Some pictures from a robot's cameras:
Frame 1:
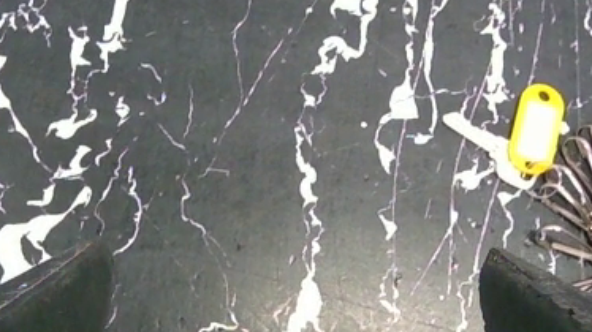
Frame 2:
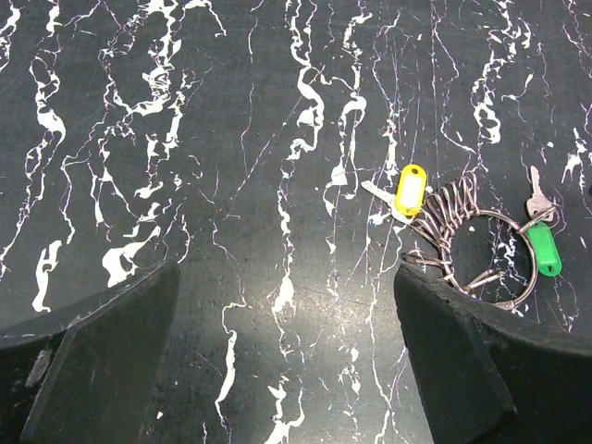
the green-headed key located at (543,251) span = 46 millimeters.
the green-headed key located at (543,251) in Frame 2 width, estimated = 19 millimeters.
